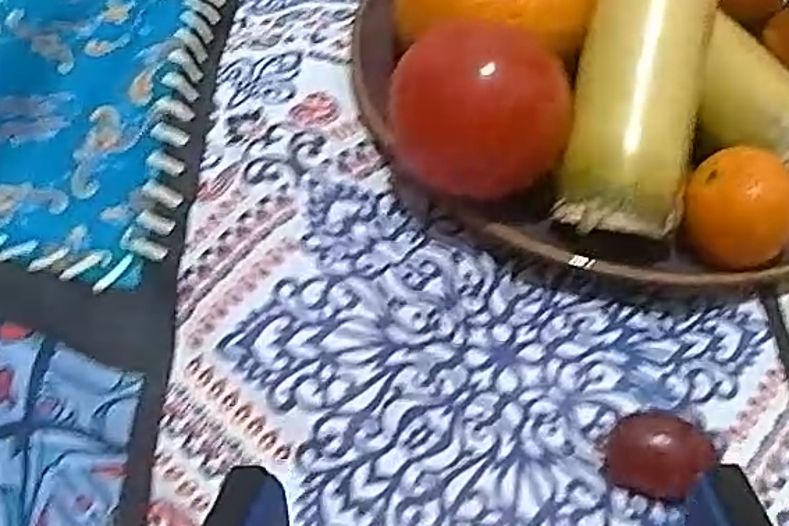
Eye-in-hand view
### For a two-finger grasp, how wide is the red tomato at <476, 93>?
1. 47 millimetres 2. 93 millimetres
1.

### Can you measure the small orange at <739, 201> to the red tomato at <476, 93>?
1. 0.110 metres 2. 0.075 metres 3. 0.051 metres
2.

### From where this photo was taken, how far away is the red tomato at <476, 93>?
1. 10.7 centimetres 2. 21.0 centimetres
2.

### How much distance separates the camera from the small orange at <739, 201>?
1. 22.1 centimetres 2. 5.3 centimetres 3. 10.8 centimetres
1.

